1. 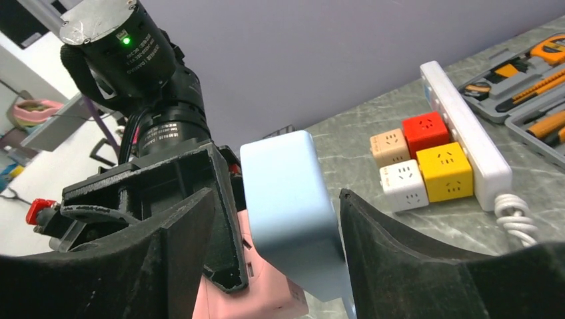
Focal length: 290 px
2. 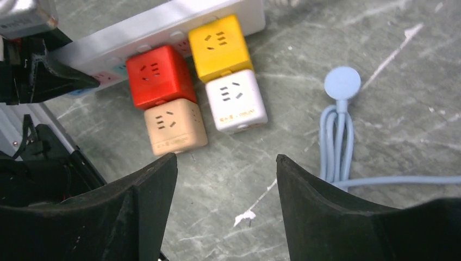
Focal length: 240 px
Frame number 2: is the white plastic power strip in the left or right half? Left.
